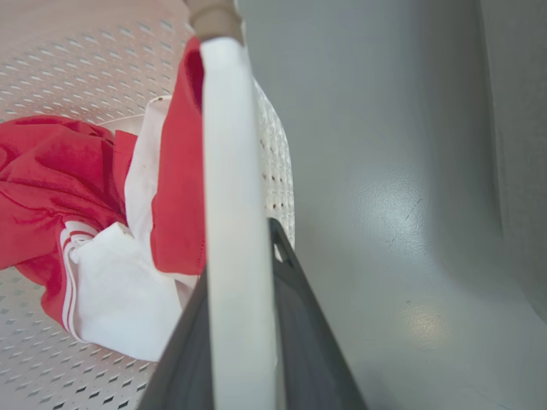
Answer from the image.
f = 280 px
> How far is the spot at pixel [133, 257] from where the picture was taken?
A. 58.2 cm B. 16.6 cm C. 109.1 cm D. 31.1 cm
B.
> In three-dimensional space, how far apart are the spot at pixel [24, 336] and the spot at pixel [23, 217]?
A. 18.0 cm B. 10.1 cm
B.
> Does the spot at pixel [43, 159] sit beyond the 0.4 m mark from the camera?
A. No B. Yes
A.
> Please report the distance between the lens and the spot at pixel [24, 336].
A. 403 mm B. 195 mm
B.
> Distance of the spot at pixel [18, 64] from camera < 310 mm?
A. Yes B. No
A.
